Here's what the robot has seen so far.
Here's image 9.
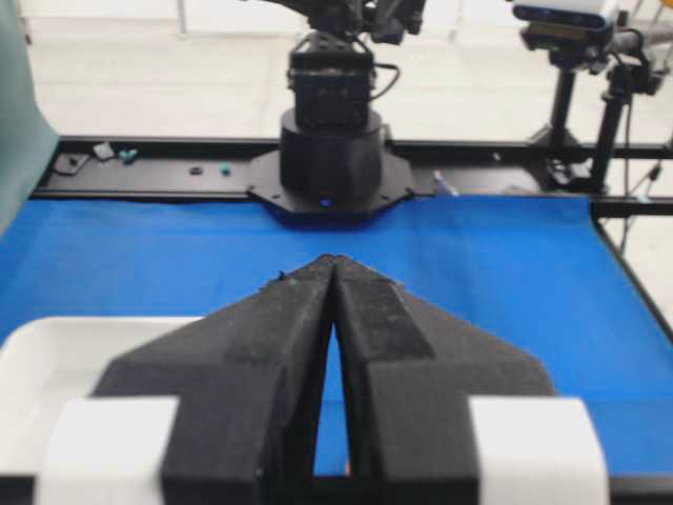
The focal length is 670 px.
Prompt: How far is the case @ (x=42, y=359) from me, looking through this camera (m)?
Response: 0.505 metres

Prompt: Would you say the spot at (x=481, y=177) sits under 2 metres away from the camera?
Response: Yes

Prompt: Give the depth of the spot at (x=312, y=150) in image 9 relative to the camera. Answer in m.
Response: 0.688 metres

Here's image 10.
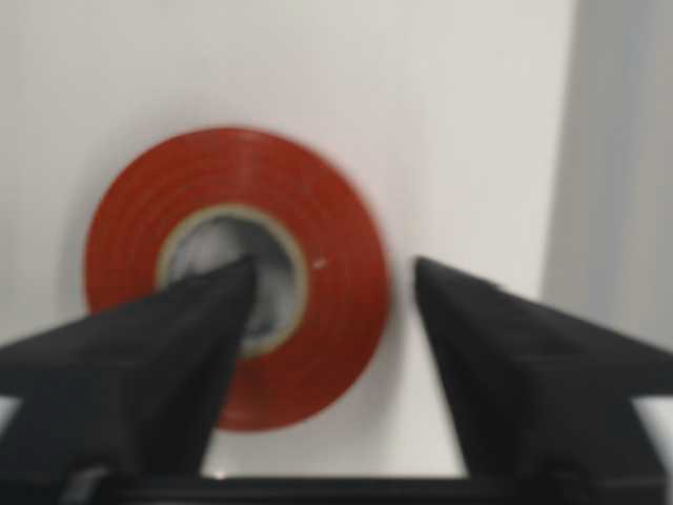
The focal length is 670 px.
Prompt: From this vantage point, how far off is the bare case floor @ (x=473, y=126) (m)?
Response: 0.168 metres

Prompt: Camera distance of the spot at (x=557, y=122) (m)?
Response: 0.166 metres

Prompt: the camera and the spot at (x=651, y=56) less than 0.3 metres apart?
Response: Yes

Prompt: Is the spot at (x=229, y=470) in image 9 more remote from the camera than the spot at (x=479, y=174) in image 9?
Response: No

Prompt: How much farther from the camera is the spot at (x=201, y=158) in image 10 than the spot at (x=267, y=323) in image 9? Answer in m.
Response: 0.050 metres

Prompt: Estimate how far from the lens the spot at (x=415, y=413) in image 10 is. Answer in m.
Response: 0.180 metres

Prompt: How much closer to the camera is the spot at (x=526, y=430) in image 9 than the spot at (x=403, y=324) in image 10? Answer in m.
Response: 0.101 metres

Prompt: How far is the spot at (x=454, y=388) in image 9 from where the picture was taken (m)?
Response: 0.087 metres

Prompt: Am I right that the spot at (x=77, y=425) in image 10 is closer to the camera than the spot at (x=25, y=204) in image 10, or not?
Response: Yes

